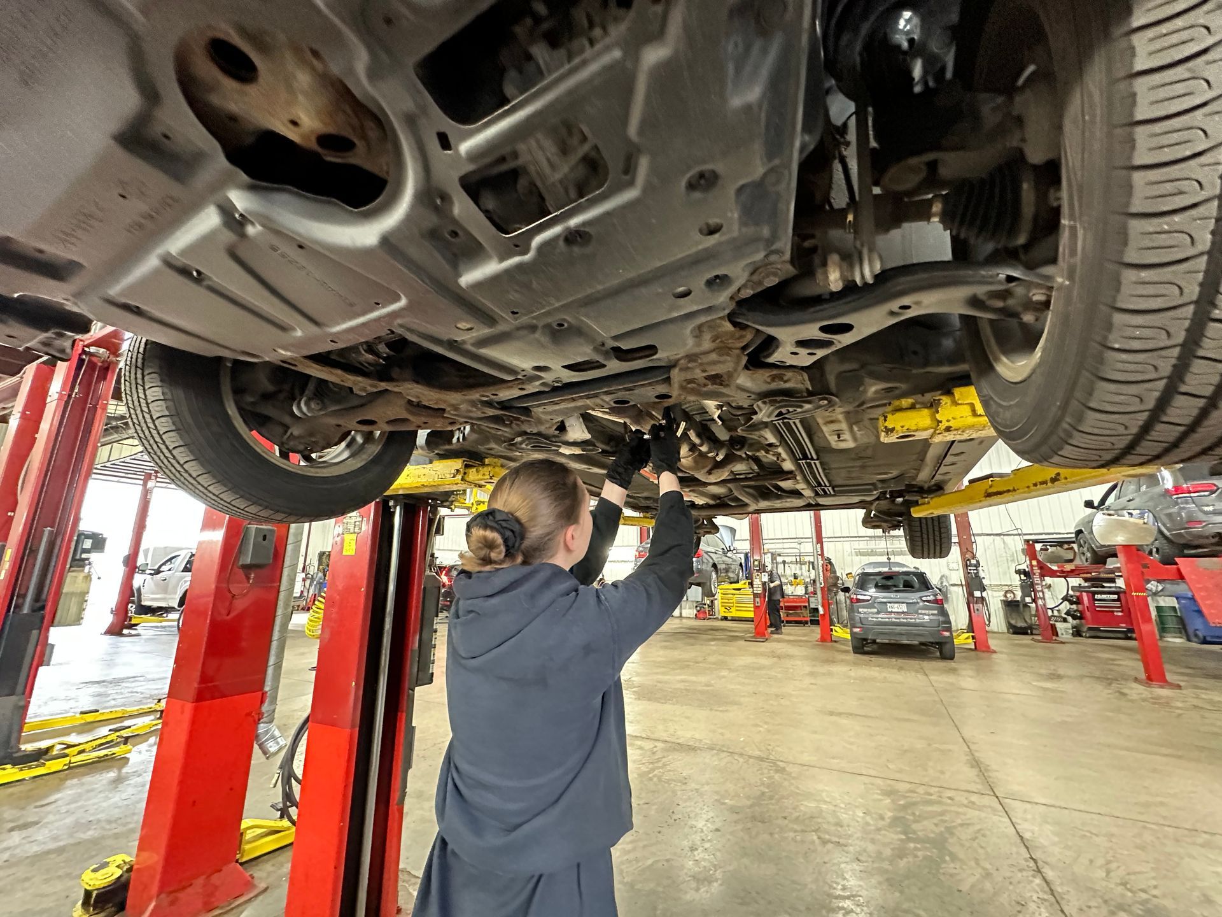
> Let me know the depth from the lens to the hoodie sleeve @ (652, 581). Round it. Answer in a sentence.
The distance between the camera and the hoodie sleeve @ (652, 581) comes out to 1.4 m.
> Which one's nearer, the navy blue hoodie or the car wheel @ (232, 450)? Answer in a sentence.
Between the navy blue hoodie and the car wheel @ (232, 450), the one more in the foreground is the navy blue hoodie.
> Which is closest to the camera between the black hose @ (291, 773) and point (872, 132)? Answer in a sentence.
Between the black hose @ (291, 773) and point (872, 132), the lens is nearest to point (872, 132).
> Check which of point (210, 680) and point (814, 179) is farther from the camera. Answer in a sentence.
From the camera's viewpoint, the farther of point (210, 680) and point (814, 179) is point (210, 680).
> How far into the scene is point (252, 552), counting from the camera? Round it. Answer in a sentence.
The camera sees point (252, 552) at a depth of 2.3 m.
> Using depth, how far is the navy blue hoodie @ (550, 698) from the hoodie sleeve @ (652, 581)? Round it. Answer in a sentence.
Between the navy blue hoodie @ (550, 698) and the hoodie sleeve @ (652, 581), the distance is 0.3 m.
